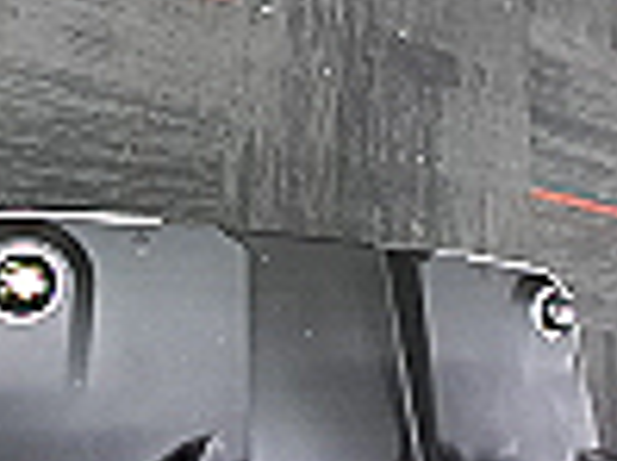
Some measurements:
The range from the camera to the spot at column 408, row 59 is 982mm.
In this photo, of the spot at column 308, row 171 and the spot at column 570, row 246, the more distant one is the spot at column 570, row 246.
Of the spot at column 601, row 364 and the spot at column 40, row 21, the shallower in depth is the spot at column 40, row 21.
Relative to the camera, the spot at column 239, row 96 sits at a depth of 808mm.
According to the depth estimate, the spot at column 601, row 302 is 1137mm from the camera.
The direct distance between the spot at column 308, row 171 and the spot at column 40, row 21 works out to 409mm.
